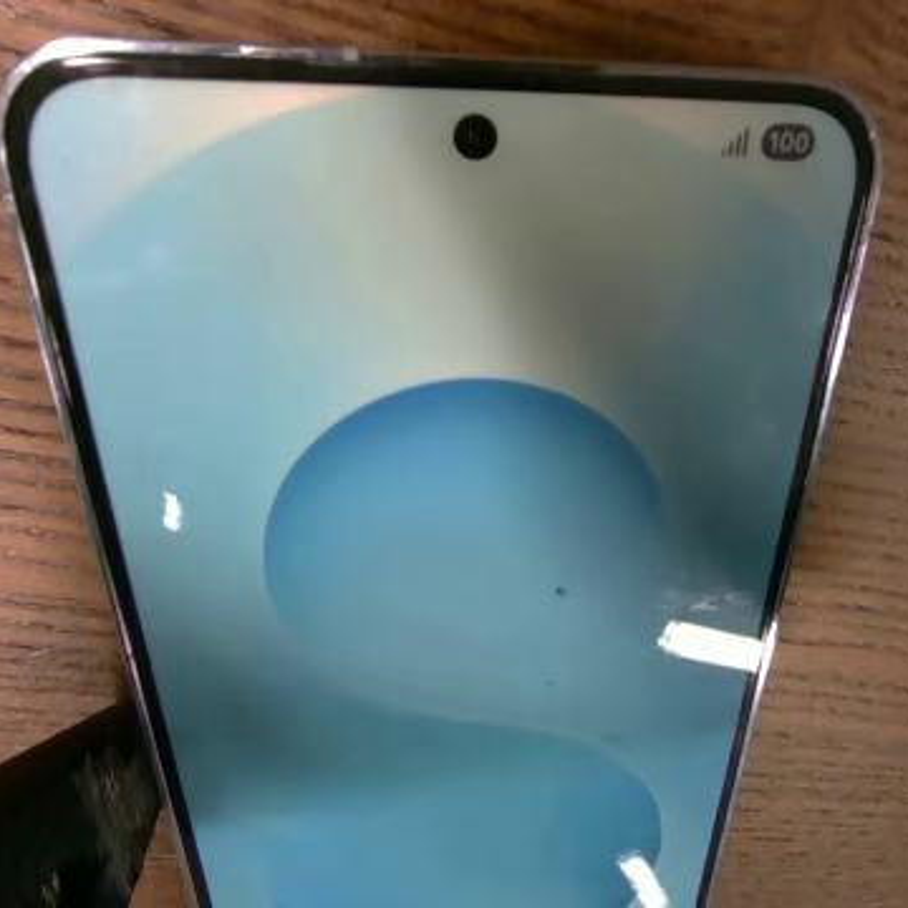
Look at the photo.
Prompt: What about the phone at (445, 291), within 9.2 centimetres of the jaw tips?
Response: yes

